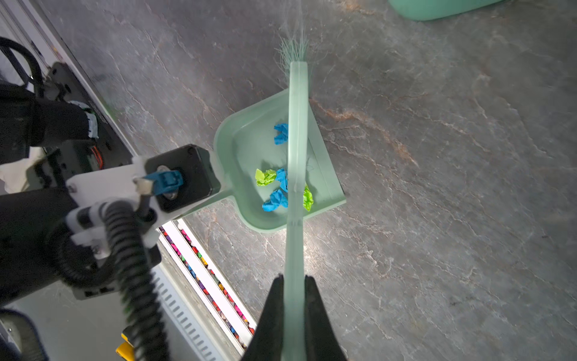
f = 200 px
the surface at (x=364, y=116) depth from viewpoint (cm): 23.9
the surface at (x=292, y=290) depth value (cm): 7.9
spatial distance the surface at (x=527, y=270) to the surface at (x=292, y=290) (cm): 30.0
estimated depth of the surface at (x=193, y=230) (cm): 31.4
Euclidean distance the surface at (x=176, y=41) to the surface at (x=193, y=230) (cm): 25.8
the surface at (x=257, y=61) depth (cm): 26.0
